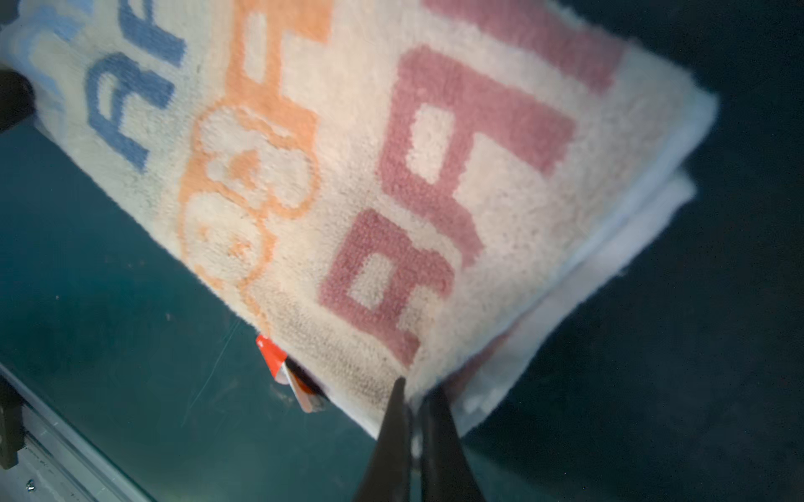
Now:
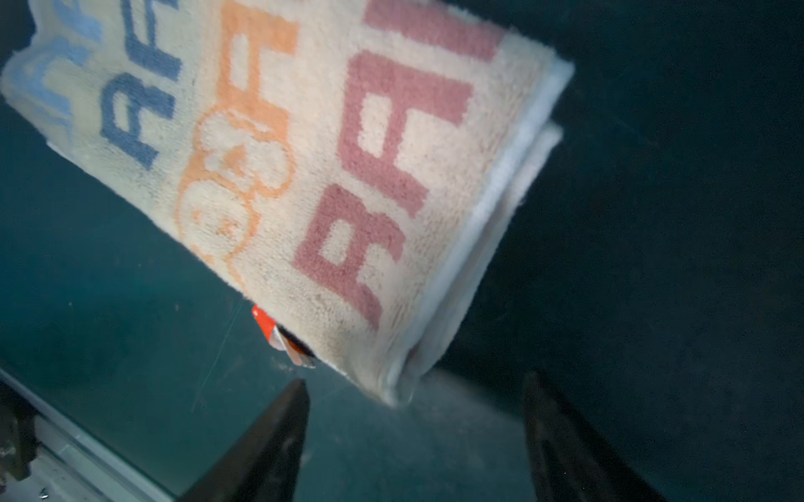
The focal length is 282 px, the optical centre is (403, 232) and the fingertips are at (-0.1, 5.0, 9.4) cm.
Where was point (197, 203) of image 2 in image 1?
[203, 219]
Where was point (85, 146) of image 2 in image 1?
[75, 138]
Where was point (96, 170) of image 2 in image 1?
[87, 167]
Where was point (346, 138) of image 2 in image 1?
[391, 155]
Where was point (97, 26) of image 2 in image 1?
out of view
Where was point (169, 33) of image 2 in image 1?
[169, 7]
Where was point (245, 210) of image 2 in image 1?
[257, 230]
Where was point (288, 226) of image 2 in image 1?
[309, 256]
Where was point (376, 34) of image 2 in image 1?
[441, 24]
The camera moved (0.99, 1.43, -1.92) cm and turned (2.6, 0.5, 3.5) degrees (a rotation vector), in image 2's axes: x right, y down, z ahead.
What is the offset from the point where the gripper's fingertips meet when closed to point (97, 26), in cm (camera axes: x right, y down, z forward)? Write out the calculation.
In image 1: out of view, so can't triangulate
Estimated depth ≈ 13.6 cm
Right of the camera ≈ -14.9 cm
Down from the camera ≈ -9.3 cm
From the fingertips = (right, down, depth) - fingertips = (-14.9, -9.3, 13.6) - (-0.1, 5.0, 9.4) = (-14.8, -14.3, 4.2) cm
Between the fingers? no
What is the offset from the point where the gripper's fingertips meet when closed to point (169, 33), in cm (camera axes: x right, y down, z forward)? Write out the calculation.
In image 1: (169, 7)
Lens distortion: small
Corrected for the turn = (169, 7) rotated by (-2.6, -0.5, -3.5) degrees = (160, 40)
Disparity in x = 160 - 169 = -9 px, too small to triangulate
Estimated depth ≈ 12.0 cm
Right of the camera ≈ -10.1 cm
Down from the camera ≈ -7.9 cm
From the fingertips = (right, down, depth) - fingertips = (-10.1, -7.9, 12.0) - (-0.1, 5.0, 9.4) = (-10.0, -12.9, 2.6) cm
Between the fingers? no
